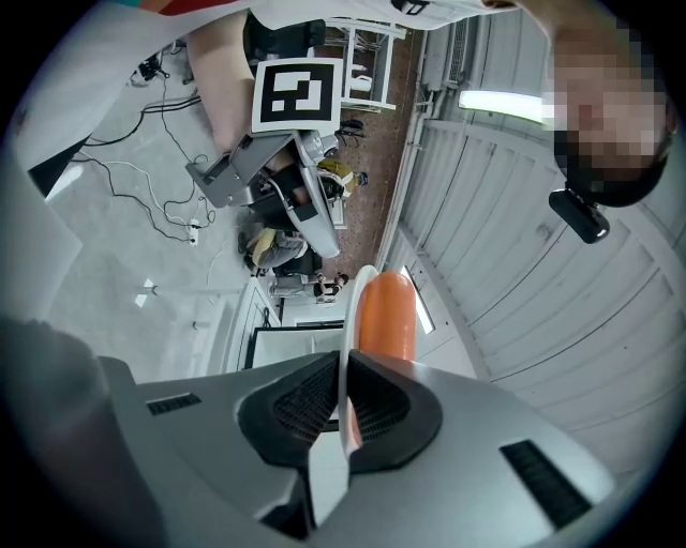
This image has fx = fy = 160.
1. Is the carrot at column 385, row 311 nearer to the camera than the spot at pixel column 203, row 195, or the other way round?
carrot at column 385, row 311
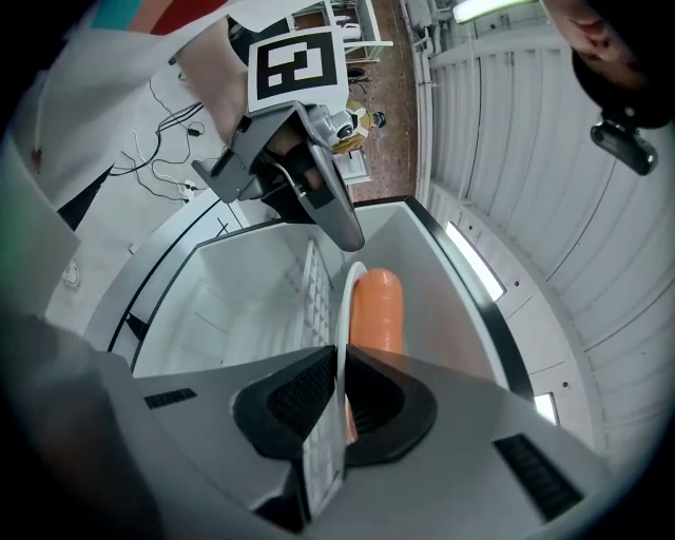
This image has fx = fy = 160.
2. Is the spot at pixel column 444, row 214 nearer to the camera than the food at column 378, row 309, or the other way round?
food at column 378, row 309
